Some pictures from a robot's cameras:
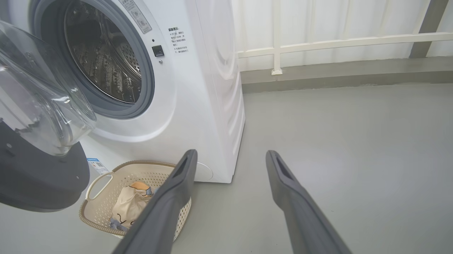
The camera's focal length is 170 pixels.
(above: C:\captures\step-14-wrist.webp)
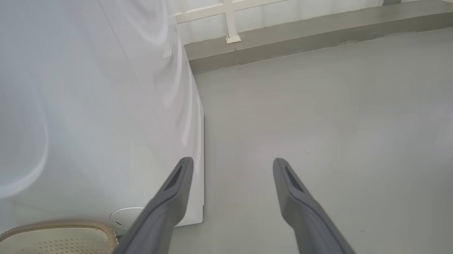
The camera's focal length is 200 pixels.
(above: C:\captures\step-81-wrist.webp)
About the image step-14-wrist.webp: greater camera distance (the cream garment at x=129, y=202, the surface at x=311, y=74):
The surface at x=311, y=74
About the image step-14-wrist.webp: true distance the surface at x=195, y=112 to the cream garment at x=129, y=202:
13.1 in
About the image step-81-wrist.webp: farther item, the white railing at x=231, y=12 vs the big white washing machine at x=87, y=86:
The white railing
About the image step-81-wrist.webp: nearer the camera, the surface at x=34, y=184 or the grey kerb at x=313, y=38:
The surface at x=34, y=184
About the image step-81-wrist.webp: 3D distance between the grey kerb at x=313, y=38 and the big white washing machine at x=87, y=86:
40.0 in
